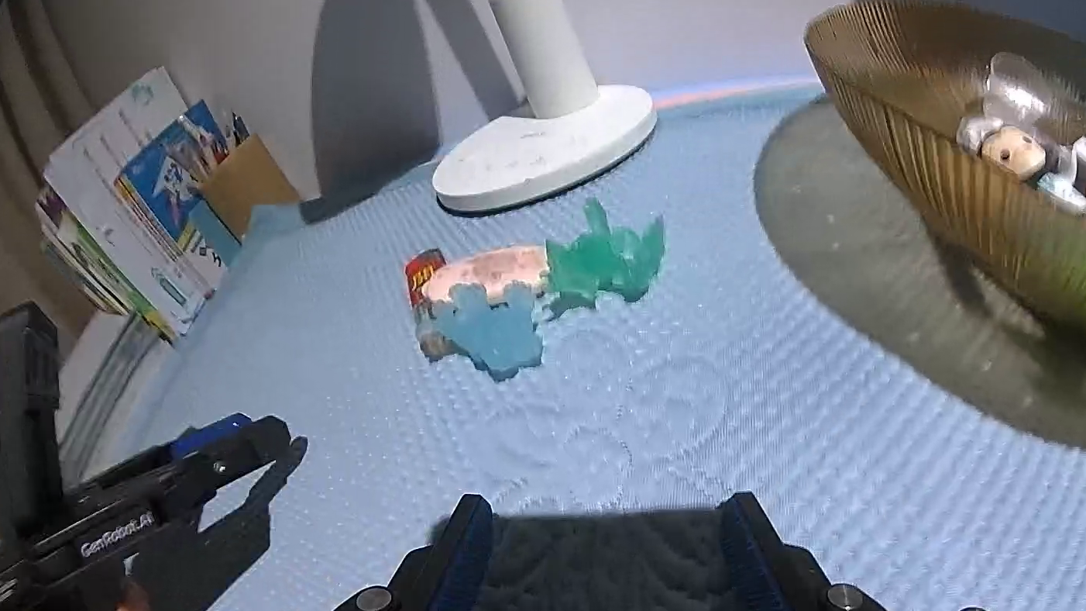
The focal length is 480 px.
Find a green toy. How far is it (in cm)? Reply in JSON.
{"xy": [621, 260], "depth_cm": 17.8}
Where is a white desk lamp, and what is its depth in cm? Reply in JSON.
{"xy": [579, 128], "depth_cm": 27.1}
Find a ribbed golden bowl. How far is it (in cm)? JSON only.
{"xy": [905, 68], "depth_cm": 18.7}
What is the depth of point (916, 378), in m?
0.125
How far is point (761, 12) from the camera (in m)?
0.269
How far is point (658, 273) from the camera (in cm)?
18.7
